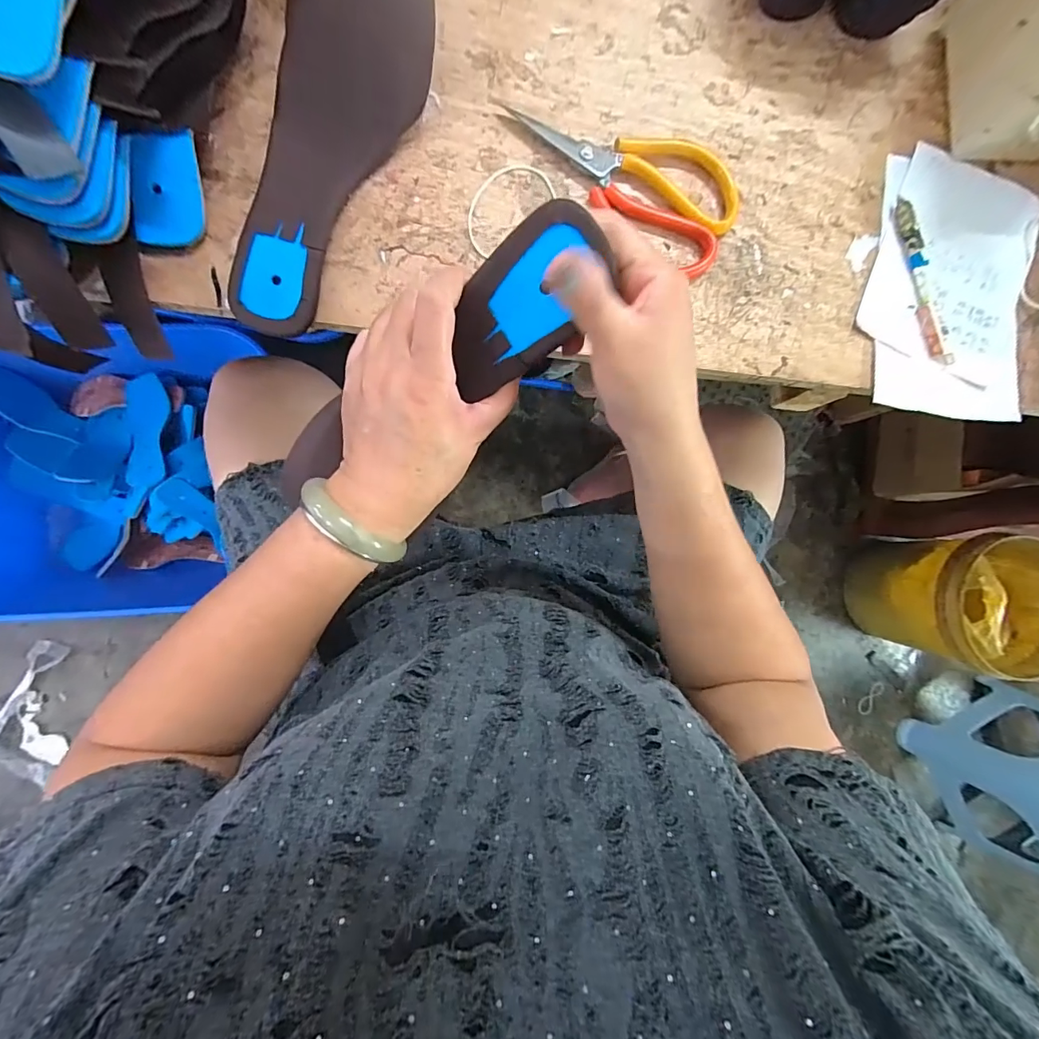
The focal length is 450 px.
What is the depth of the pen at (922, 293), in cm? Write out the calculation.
Edges: (899, 195), (941, 365)
True span across the line of sight ≈ 14.2 cm
Span in the image = √((941 - 899)² + (365 - 195)²) = 175 px
Depth = focal length × true span / span in the image = 450 × 14.2 / 175 = 36.5 cm
